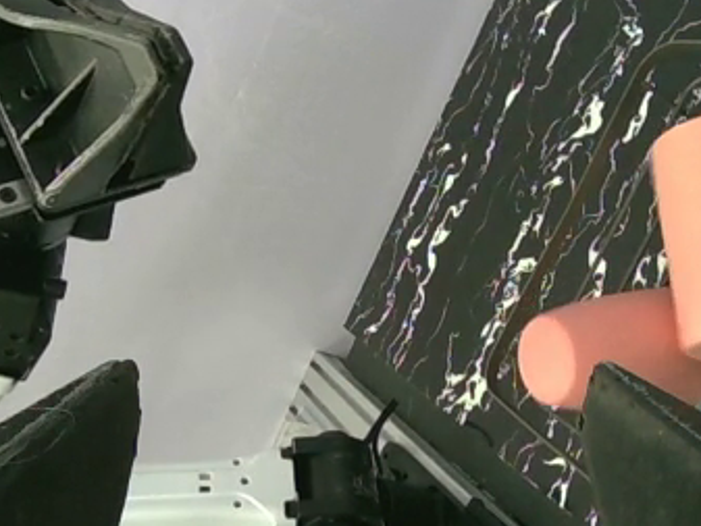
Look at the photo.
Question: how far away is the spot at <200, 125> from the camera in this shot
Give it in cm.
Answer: 83.1 centimetres

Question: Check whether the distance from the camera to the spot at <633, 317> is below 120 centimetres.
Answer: Yes

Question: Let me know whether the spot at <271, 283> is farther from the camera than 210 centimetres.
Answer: No

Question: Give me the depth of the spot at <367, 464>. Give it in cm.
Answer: 63.1 centimetres

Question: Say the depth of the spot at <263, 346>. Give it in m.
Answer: 0.930 metres

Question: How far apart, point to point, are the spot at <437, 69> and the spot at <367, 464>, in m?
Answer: 0.482 metres

